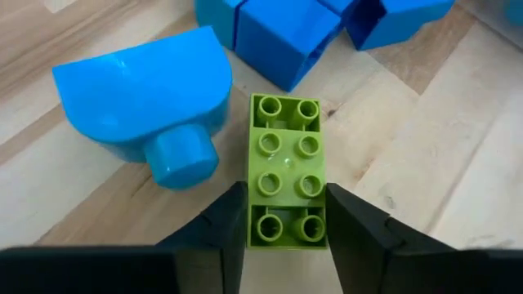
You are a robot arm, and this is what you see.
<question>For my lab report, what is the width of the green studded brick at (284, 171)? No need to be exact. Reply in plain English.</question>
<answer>Maybe 0.03 m.</answer>
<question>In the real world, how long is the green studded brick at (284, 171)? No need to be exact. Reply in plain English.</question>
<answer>That's around 0.06 m.</answer>
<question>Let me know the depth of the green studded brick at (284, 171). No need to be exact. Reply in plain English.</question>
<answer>Somewhere near 0.10 m.</answer>
